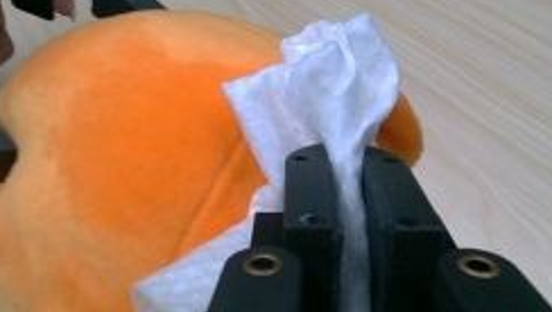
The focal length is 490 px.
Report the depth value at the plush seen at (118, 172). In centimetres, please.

I'd say 11.2 cm.

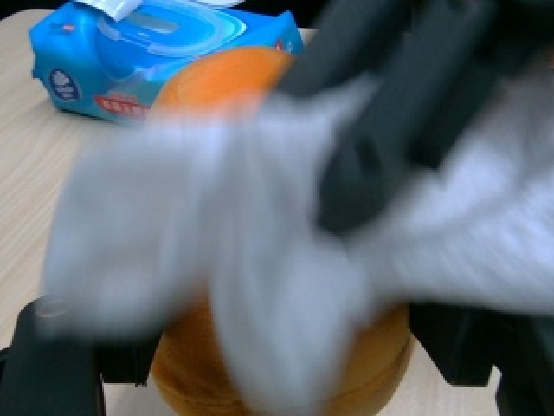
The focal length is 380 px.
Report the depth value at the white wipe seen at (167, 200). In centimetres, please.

I'd say 5.6 cm.

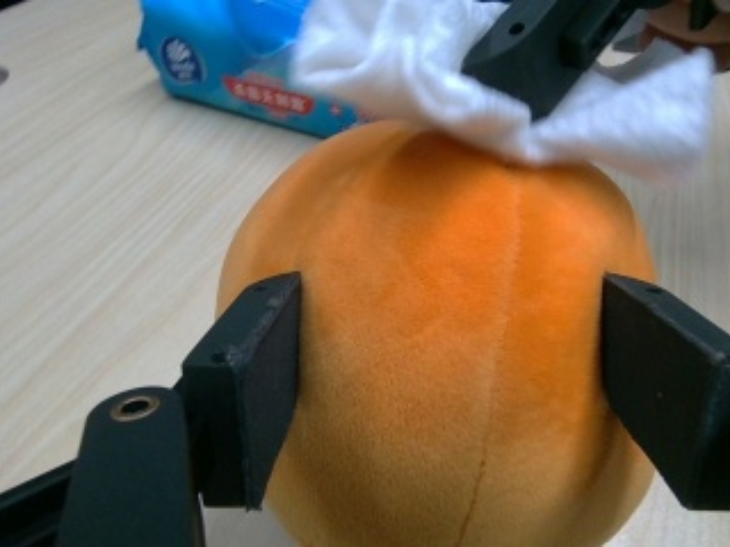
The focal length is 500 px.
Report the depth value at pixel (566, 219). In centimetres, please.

I'd say 8.5 cm.

